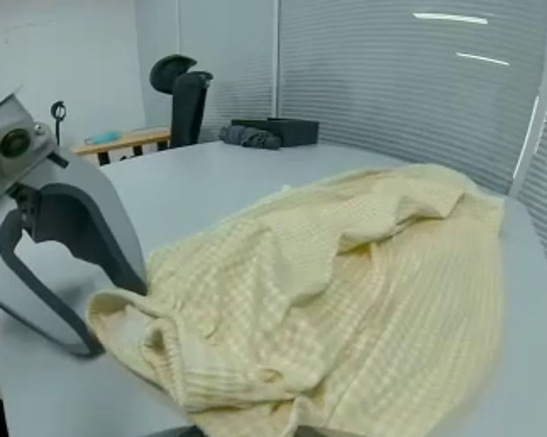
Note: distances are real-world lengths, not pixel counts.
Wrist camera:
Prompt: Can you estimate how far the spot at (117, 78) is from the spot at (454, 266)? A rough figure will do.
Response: roughly 128 inches

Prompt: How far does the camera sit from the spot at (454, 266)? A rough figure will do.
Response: roughly 9 inches

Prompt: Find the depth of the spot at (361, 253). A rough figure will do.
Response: roughly 8 inches

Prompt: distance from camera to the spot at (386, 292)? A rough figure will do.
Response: roughly 7 inches

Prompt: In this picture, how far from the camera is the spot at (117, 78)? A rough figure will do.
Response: roughly 96 inches

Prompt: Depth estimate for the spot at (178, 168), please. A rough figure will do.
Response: roughly 22 inches

